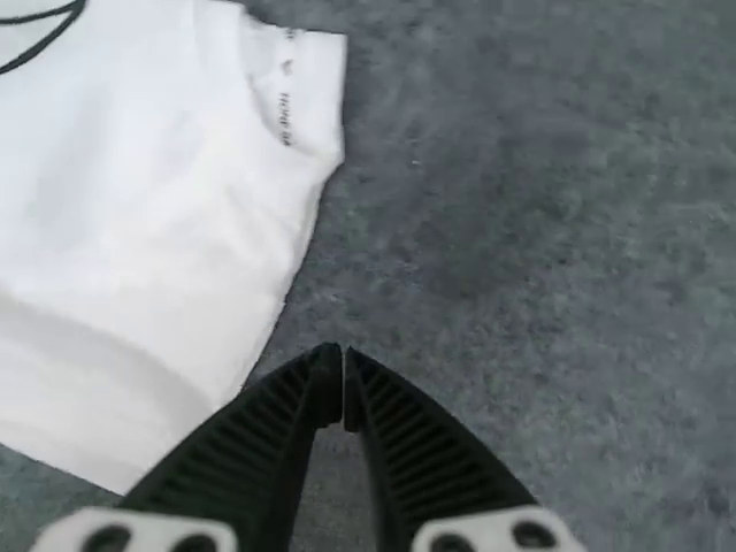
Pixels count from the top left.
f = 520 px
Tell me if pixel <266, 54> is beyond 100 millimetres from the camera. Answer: Yes.
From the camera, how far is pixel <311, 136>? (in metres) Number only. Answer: 0.217
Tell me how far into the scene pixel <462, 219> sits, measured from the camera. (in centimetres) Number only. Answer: 25.7
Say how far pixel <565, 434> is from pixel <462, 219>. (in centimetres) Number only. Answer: 12.5
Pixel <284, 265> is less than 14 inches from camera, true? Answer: Yes.
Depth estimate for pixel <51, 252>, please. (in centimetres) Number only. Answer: 22.1
